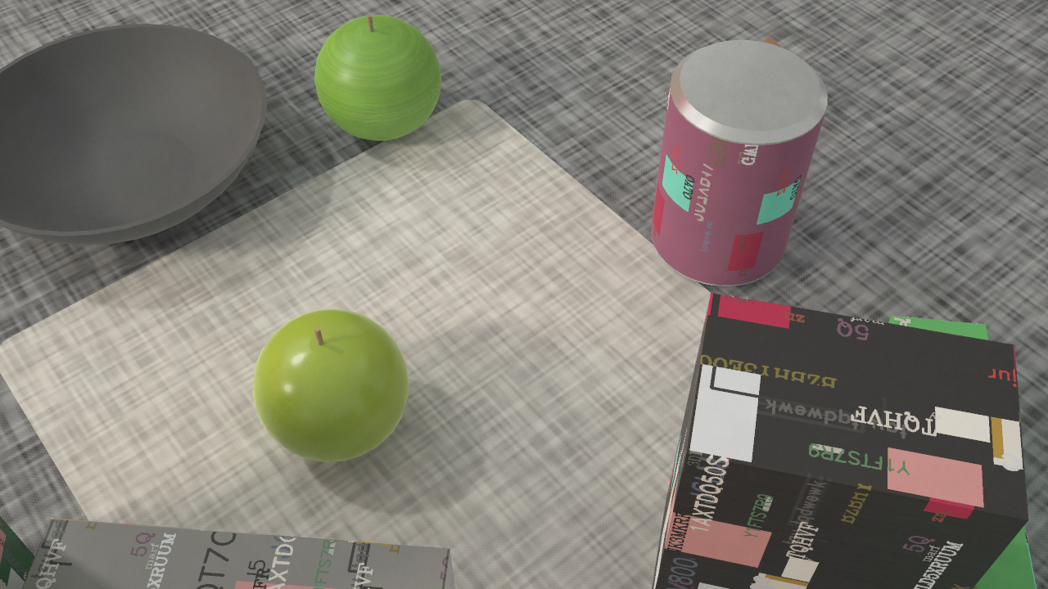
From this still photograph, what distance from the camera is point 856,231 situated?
57.9 centimetres

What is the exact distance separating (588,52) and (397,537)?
35.8 centimetres

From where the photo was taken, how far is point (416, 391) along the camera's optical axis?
0.512 metres

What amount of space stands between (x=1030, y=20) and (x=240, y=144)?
0.524m

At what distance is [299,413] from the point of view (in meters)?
0.443

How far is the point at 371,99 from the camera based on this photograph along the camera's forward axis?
57.8 cm

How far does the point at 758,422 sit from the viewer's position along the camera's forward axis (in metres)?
0.322

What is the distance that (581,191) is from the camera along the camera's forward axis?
23.55 inches

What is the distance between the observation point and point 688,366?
52.1 cm

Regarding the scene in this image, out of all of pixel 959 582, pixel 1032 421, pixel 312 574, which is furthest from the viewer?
pixel 1032 421

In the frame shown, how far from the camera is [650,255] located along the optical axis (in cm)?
56.7

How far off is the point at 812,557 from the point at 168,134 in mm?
455

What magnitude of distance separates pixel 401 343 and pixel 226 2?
32.5 centimetres

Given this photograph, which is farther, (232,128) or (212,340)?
(232,128)

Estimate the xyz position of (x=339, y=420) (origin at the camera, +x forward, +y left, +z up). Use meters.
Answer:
(0.445, 0.079, -0.054)

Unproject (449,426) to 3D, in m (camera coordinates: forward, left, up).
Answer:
(0.500, 0.036, -0.064)

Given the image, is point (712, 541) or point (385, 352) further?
point (385, 352)
